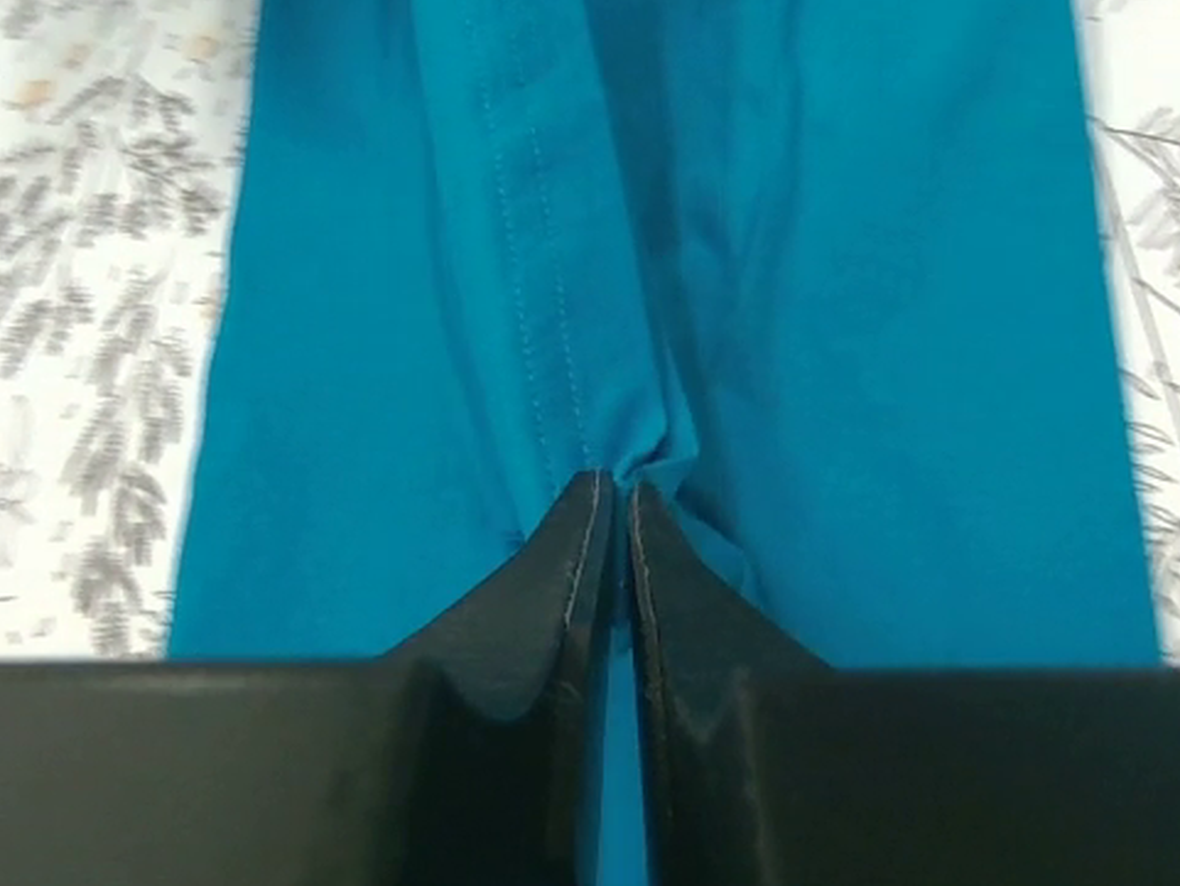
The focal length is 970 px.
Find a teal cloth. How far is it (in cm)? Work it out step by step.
Location: (668, 153)
Edges: (236, 224), (1095, 224)
Apparent size = 1095 - 236 = 859 px
Real size: about 21.2 cm
Depth = focal length * real size / apparent size = 970 * 21.2 / 859 = 23.9 cm
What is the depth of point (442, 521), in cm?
21.4
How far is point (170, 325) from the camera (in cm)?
26.5
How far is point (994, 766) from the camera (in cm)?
3.1
